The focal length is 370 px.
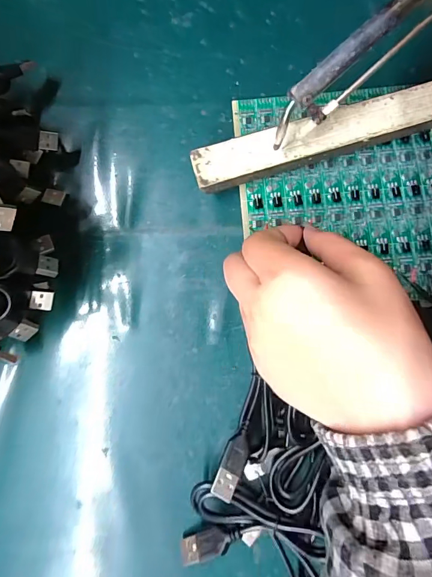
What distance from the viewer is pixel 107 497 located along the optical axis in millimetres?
270

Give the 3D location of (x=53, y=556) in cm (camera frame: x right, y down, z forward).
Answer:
(-9.6, 14.9, 27.3)

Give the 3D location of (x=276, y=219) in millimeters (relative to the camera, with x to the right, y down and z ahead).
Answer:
(41, -51, 247)

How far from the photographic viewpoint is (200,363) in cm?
26.4

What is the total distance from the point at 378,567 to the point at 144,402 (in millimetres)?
150

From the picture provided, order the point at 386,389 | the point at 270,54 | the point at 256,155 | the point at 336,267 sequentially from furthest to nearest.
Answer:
the point at 270,54 → the point at 256,155 → the point at 336,267 → the point at 386,389

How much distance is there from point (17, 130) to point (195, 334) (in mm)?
177

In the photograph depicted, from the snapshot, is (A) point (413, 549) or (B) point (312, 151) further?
(B) point (312, 151)

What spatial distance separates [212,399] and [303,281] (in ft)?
0.412

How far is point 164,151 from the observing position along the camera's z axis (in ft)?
0.842

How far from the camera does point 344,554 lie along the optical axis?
0.178 meters

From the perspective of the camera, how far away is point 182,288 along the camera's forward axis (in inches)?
10.31

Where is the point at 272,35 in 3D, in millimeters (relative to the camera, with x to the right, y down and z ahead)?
(44, -198, 247)

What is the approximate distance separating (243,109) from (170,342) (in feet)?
0.559

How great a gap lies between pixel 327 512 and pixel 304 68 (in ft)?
0.874

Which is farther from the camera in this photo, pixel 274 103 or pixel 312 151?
pixel 274 103

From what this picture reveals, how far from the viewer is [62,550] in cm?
27.3

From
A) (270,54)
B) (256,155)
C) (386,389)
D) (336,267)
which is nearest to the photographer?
(386,389)

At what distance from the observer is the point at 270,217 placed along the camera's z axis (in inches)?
9.76

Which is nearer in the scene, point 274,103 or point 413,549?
point 413,549

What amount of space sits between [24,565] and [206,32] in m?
0.372

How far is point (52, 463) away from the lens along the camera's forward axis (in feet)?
0.908

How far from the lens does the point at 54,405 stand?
277 mm
